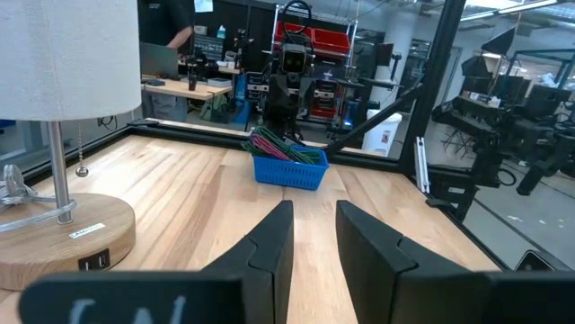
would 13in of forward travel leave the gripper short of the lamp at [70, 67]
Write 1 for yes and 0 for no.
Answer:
0
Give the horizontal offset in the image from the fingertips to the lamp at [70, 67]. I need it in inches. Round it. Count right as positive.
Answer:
-7
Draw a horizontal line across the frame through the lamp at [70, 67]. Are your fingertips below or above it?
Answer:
below
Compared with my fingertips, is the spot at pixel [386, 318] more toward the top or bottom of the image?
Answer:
bottom
